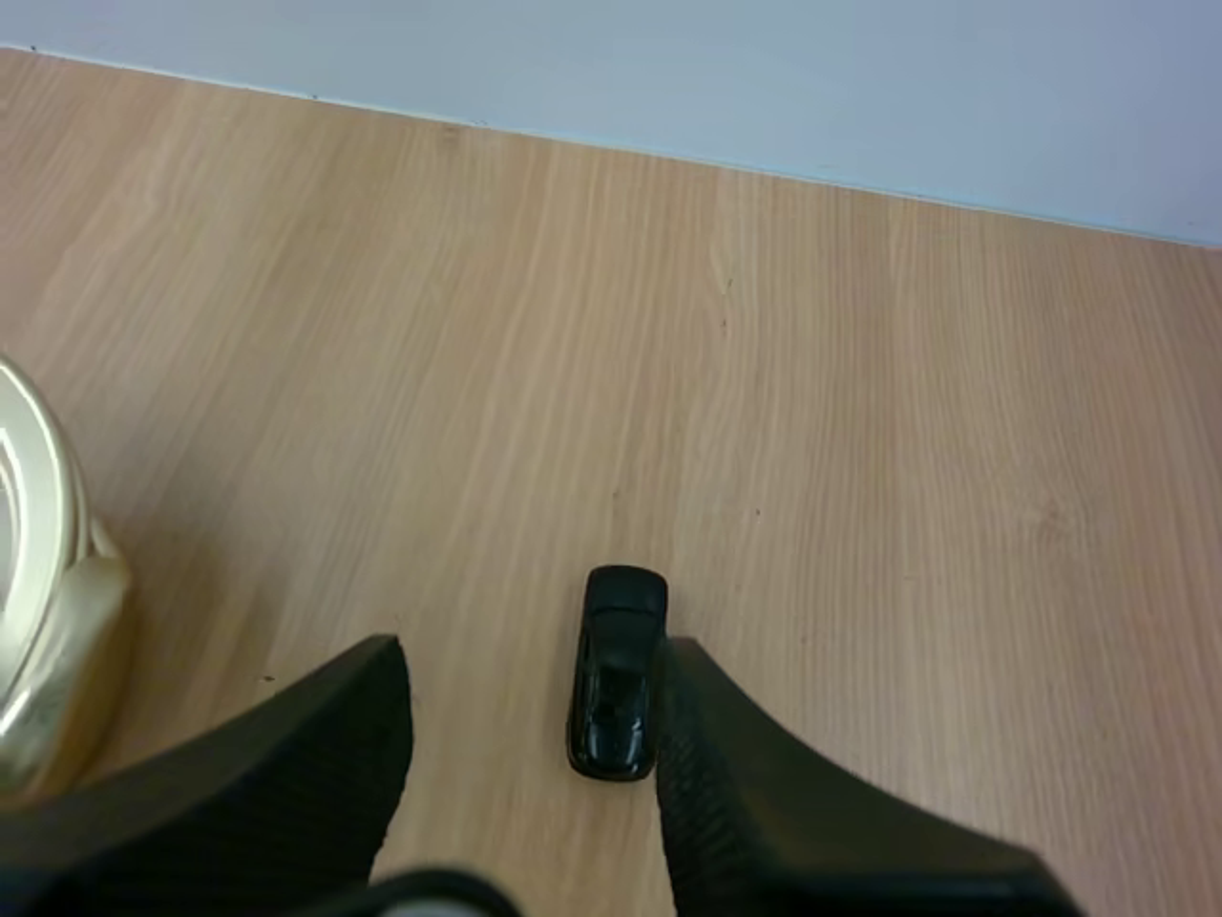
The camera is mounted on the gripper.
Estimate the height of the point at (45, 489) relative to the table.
7.4cm.

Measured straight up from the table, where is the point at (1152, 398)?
0.0cm.

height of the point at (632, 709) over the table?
2.1cm.

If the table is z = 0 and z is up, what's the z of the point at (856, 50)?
6.7cm.

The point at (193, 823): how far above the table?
16.5cm.

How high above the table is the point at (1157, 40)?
8.9cm.

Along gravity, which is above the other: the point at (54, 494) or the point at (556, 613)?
The point at (54, 494).

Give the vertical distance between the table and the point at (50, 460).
7.5cm.

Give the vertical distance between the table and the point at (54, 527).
7.5cm.

